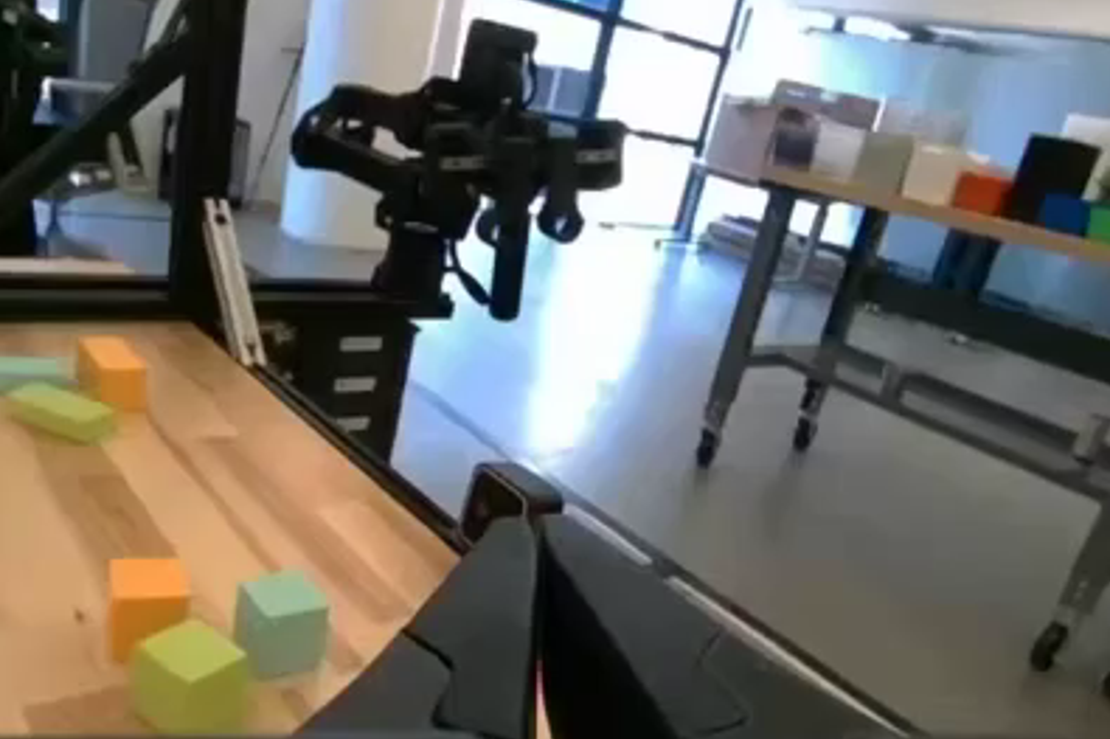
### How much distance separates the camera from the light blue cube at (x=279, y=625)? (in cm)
The light blue cube at (x=279, y=625) sits about 37.0 centimeters away.

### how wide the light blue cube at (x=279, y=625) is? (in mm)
Something like 37 millimeters.

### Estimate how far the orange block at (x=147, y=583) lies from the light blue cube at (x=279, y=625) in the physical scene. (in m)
The distance is about 0.057 meters.

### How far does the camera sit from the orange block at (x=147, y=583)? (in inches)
Maybe 14.6 inches.

